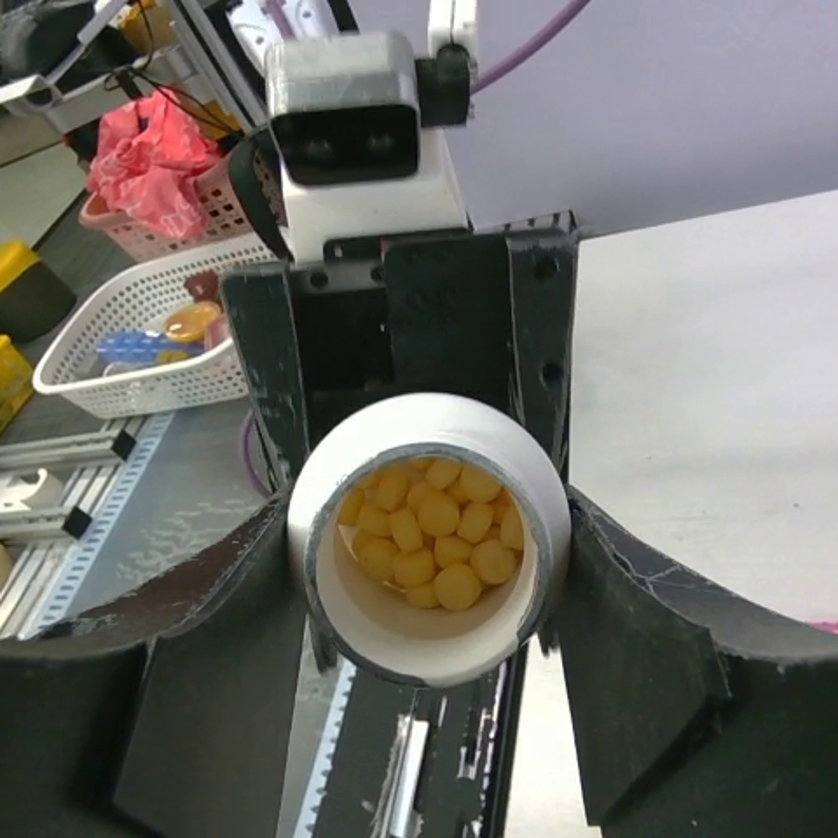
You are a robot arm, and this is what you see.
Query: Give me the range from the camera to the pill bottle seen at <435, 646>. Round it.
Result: 12 centimeters.
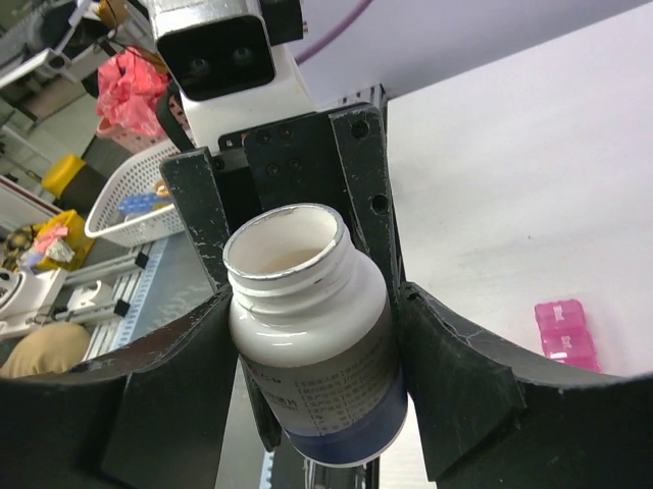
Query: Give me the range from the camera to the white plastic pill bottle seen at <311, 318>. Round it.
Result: 10 centimeters.
